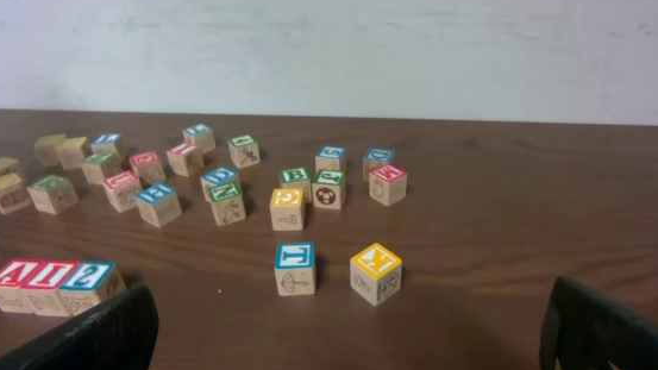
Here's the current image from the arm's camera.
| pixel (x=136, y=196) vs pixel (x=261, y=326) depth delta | 3.9 in |
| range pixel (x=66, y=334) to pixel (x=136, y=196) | 14.0 in |
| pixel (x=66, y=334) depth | 2.8 in |
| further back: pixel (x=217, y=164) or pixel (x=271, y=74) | Pixel (x=271, y=74) |
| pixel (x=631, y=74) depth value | 20.6 in |
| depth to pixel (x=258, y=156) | 19.7 in |
